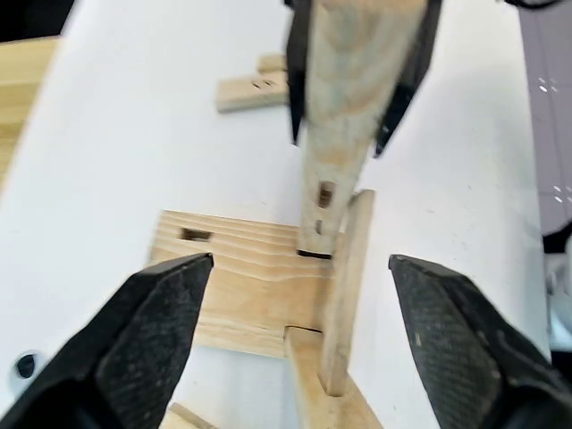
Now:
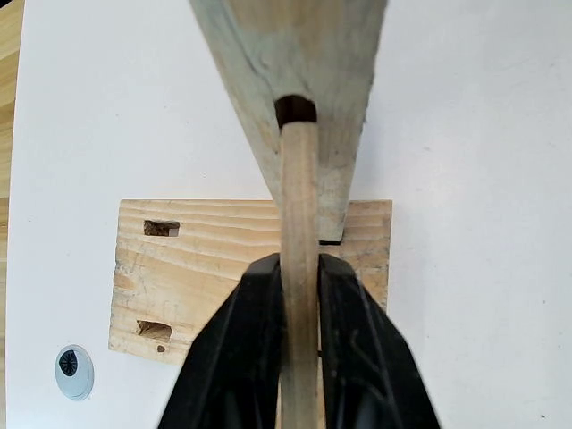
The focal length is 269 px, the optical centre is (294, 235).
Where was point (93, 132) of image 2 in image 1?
[117, 196]
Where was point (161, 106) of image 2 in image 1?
[175, 188]
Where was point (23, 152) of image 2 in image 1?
[48, 200]
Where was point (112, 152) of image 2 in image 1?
[130, 213]
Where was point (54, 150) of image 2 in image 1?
[79, 204]
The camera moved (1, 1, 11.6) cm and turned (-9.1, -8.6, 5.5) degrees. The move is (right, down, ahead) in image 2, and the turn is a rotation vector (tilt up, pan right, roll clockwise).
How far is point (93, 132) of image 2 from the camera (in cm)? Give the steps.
Same point in image 1: (117, 196)
Lens distortion: small
With the camera's turn undone = (117, 196) rotated by (9.1, 8.6, -5.5) degrees = (161, 171)
Shift in x = 161 - 93 = 68 px
Pixels from centre = 161 - 294 = -133 px
Depth = (focal length * move right - pixels from centre * move ahead) / shift = (269 * 1 - (-133) * 11.6) / 68 = (269 - (-1542.8)) / 68 = 1811.8 / 68 = 26.6 cm
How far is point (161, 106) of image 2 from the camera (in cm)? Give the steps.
Same point in image 1: (175, 188)
Lens distortion: small
With the camera's turn undone = (175, 188) rotated by (9.1, 8.6, -5.5) degrees = (211, 156)
Shift in x = 211 - 161 = 50 px
Pixels from centre = 211 - 294 = -83 px
Depth = (focal length * move right - pixels from centre * move ahead) / shift = (269 * 1 - (-83) * 11.6) / 50 = (269 - (-962.8)) / 50 = 1231.8 / 50 = 24.6 cm
